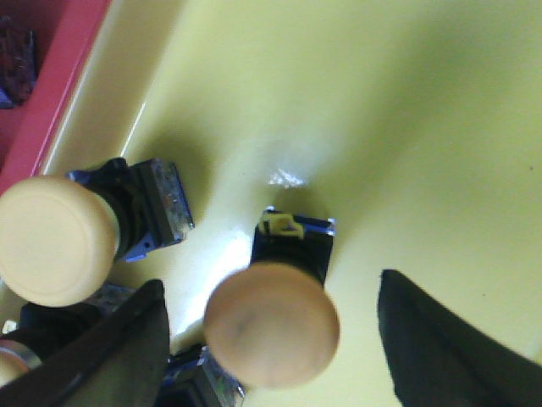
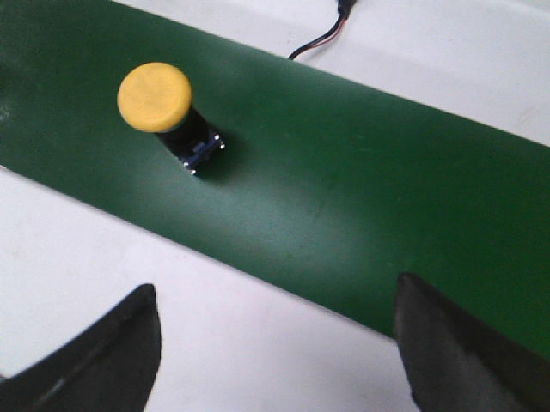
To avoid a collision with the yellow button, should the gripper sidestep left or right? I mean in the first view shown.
right
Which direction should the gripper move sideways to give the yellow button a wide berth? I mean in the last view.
right
